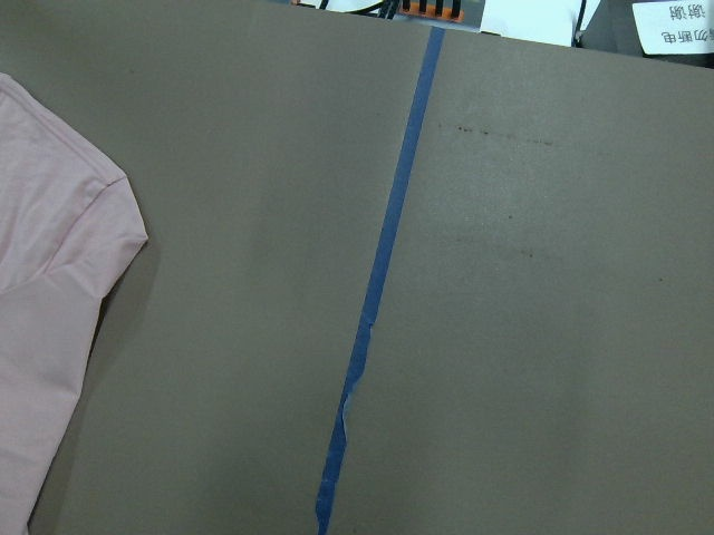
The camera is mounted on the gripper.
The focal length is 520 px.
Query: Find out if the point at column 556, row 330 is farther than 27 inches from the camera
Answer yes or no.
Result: No
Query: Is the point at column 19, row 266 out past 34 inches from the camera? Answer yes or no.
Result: No
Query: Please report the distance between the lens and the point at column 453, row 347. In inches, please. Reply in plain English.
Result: I'd say 12.8 inches.
